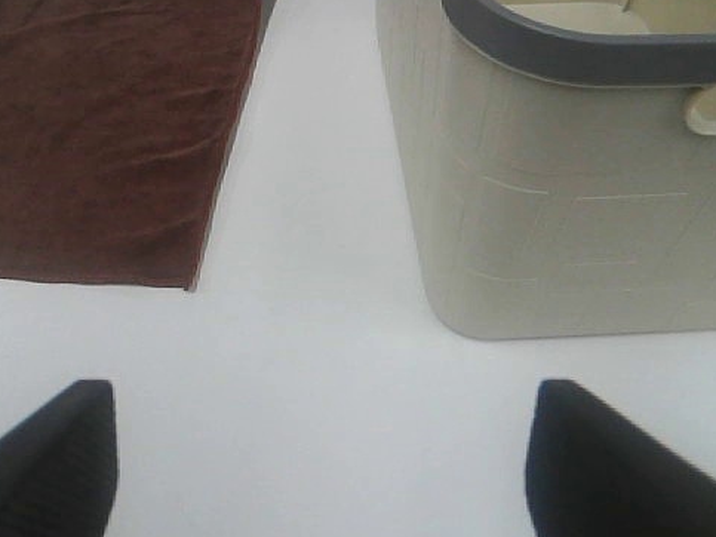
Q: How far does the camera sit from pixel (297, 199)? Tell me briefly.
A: Estimated at 45.9 centimeters.
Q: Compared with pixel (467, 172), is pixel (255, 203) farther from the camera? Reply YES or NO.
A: YES
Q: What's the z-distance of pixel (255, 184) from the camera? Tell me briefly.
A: Roughly 46.4 centimeters from the viewpoint.
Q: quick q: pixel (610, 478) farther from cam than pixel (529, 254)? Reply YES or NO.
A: NO
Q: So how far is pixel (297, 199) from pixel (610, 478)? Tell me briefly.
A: Looks like 37.6 centimeters.
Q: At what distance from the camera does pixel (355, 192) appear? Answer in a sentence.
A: I'd estimate 46.4 centimeters.
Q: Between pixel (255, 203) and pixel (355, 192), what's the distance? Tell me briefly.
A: roughly 6.3 centimeters
